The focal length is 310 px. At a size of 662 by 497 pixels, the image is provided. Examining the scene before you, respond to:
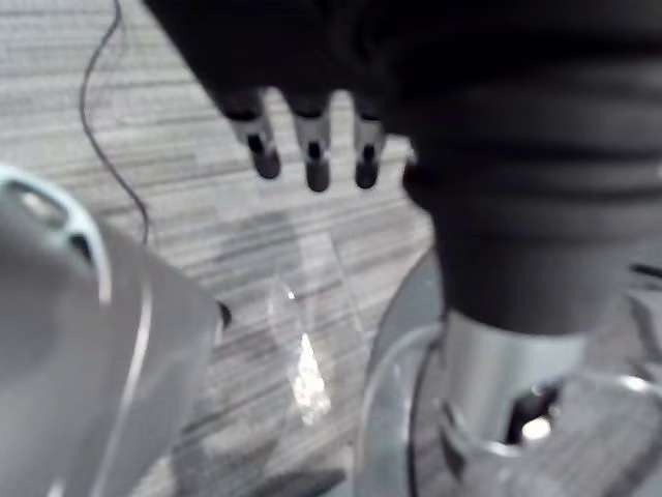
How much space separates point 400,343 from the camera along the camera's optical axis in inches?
9.48

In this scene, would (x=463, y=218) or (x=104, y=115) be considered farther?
(x=104, y=115)

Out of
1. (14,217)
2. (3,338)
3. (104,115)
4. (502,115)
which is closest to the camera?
(502,115)

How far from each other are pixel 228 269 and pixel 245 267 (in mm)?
30

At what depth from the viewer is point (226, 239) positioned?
21.74 inches

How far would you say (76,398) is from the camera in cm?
9.1

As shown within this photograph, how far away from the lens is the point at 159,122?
53.7 cm

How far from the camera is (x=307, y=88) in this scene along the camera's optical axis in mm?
89

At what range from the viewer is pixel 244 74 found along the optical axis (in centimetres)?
8.9

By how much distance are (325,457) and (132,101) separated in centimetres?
70.3

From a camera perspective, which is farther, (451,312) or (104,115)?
(104,115)

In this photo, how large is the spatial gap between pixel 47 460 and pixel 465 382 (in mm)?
121

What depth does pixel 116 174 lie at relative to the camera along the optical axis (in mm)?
498

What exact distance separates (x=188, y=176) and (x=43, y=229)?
1.572ft

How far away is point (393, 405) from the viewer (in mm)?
238

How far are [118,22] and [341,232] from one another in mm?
533

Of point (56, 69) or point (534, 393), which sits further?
point (56, 69)

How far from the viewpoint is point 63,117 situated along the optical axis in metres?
0.480

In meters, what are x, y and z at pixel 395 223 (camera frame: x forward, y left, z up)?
(0.714, -0.131, 0.074)

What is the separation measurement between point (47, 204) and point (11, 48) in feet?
1.791

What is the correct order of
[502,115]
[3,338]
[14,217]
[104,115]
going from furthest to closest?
1. [104,115]
2. [14,217]
3. [3,338]
4. [502,115]

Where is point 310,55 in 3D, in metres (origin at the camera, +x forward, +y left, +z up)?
(0.077, 0.007, 0.049)

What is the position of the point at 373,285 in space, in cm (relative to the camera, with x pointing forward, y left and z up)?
(66.3, -7.5, -6.3)
